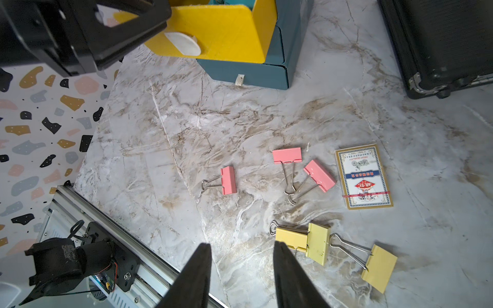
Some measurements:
Looking at the picture, would you say the yellow drawer at (231, 31) is left or right of the pink clip at (322, 177)?
Answer: Left
Which side of the image would the yellow drawer at (231, 31) move toward on its way to the pale yellow binder clip at (309, 241), the left or the right?
Answer: Right
Along the gripper's pointing axis, does a displacement of 20 centimetres bring the fingertips beyond the plane level with the yellow drawer at (231, 31)? (Y/N)
Answer: Y
Would the fingertips undershoot the level of the pink clip at (322, 177) were the gripper moved 30 centimetres forward along its axis? (Y/N)
Answer: N
Depth from the camera, the pale yellow binder clip at (309, 241) as reference: is the yellow drawer at (231, 31) closer or farther?
Answer: Closer
For the gripper to back away from the yellow drawer at (231, 31), is the correct image-space direction up or down?
Answer: Down
